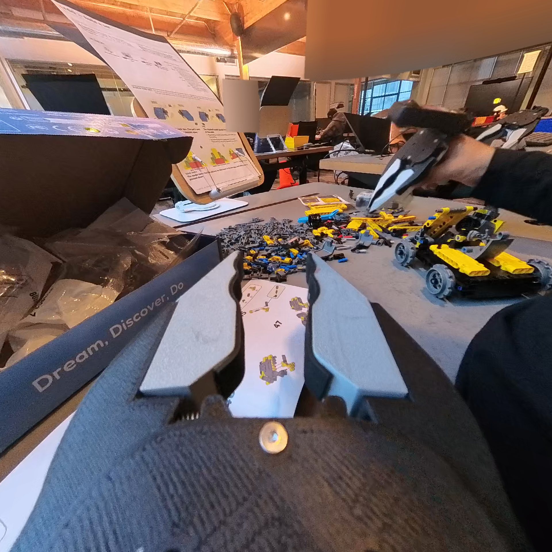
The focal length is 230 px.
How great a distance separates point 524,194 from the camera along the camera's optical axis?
348 mm

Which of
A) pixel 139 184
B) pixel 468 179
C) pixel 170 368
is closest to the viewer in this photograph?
pixel 170 368

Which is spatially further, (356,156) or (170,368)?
(356,156)

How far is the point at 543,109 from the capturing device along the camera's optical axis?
2.192 ft

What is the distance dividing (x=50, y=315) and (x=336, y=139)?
17.252 ft

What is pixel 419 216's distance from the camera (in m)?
0.539

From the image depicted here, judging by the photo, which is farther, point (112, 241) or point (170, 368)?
point (112, 241)

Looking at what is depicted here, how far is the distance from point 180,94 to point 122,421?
704 millimetres

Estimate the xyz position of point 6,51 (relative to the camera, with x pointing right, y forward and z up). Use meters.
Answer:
(-4.428, 3.800, 3.687)

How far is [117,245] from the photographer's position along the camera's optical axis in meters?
0.277

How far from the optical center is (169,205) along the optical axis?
2.801 meters

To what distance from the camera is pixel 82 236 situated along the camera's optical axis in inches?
10.82

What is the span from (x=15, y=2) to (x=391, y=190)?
6.824 m

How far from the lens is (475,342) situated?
181mm

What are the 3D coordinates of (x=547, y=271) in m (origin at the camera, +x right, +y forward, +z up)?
(0.303, 0.258, 0.005)

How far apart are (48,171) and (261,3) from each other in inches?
285.34

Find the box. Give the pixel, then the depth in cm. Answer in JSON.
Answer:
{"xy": [98, 337], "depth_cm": 20.1}

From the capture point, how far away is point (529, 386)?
0.431 ft
